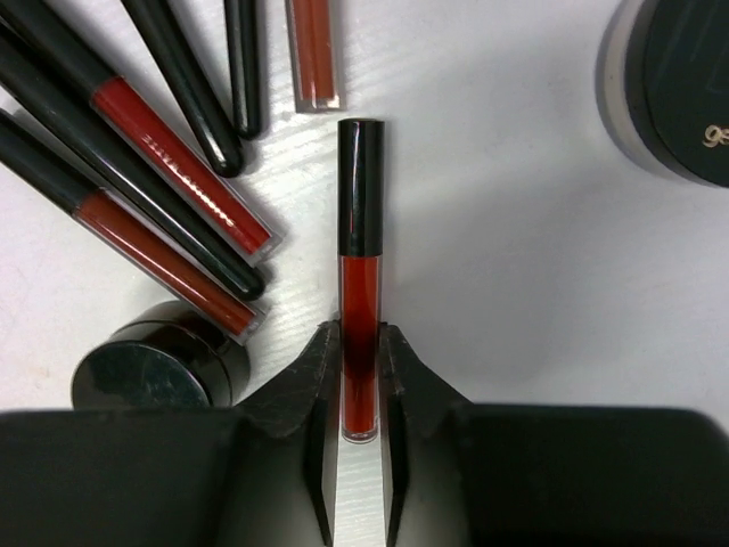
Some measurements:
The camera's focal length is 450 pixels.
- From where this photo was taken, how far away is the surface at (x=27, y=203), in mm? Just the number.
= 149
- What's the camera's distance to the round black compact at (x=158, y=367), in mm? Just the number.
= 125
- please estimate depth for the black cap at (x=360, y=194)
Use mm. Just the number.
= 126
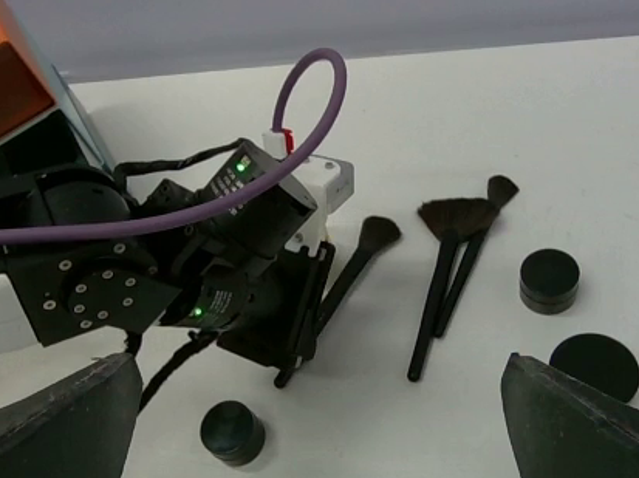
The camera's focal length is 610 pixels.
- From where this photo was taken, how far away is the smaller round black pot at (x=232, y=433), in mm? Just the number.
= 464
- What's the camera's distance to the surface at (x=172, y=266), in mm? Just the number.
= 314
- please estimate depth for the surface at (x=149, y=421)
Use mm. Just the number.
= 525
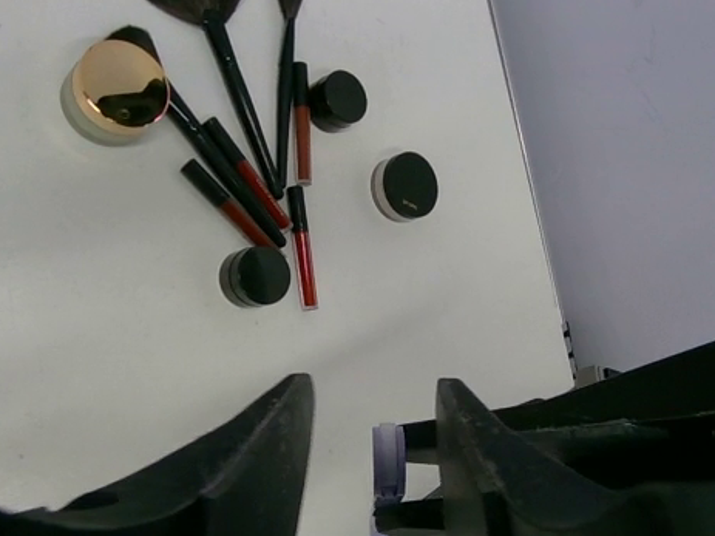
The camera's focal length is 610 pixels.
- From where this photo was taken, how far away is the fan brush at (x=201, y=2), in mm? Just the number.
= 478
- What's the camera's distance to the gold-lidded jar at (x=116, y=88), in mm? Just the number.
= 393
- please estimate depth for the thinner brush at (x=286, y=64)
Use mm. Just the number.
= 518
